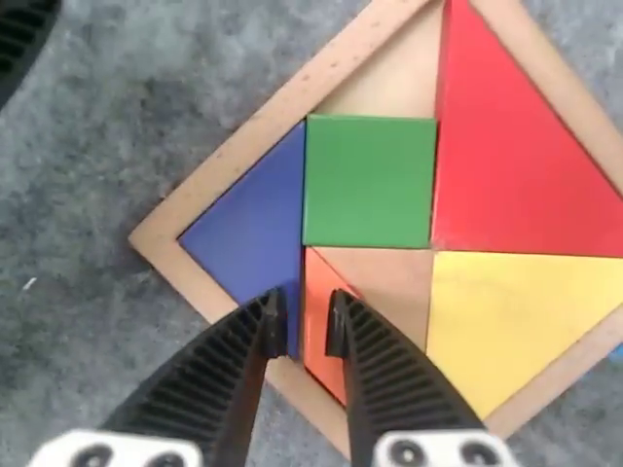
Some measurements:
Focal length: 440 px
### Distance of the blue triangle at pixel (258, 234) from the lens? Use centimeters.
The depth is 12.7 centimeters.

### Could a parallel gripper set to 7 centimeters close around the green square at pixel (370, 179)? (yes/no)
Yes

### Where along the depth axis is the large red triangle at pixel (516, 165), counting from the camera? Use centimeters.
I'd say 12.3 centimeters.

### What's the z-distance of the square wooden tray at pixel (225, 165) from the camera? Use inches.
Depth: 4.9 inches.

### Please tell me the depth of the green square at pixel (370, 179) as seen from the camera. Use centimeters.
Maybe 12.4 centimeters.

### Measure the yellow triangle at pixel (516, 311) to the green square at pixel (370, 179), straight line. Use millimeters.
~57 millimeters

